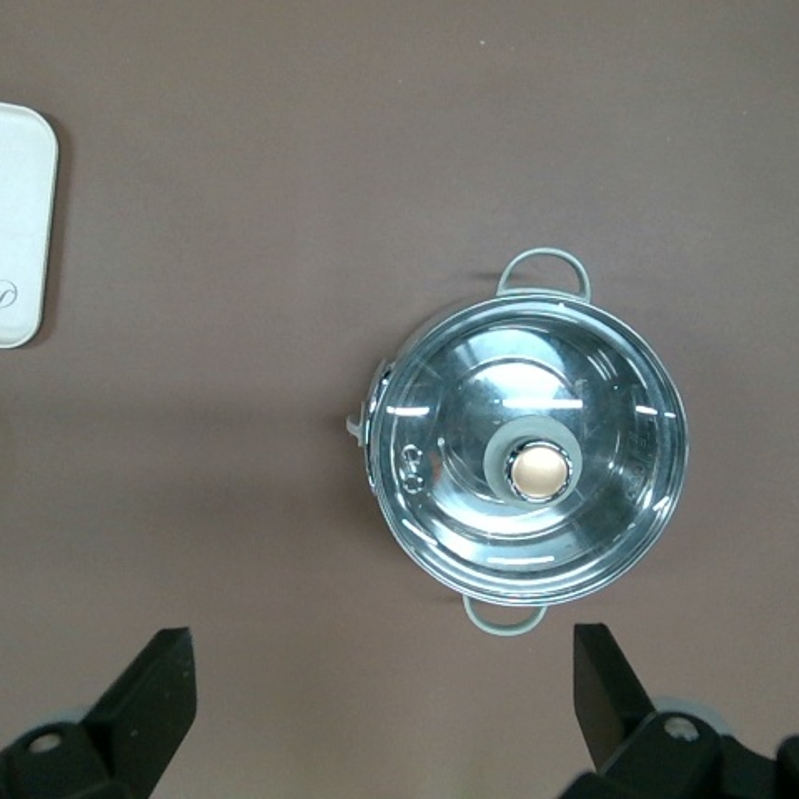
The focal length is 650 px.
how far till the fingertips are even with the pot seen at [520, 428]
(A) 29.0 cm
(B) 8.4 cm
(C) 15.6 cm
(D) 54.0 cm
(A) 29.0 cm
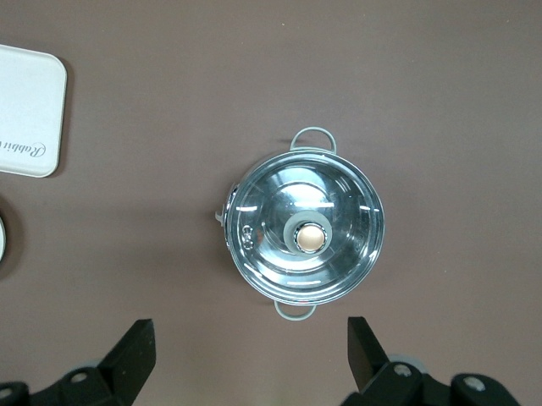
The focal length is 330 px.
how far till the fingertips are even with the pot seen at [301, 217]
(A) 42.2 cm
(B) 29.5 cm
(B) 29.5 cm
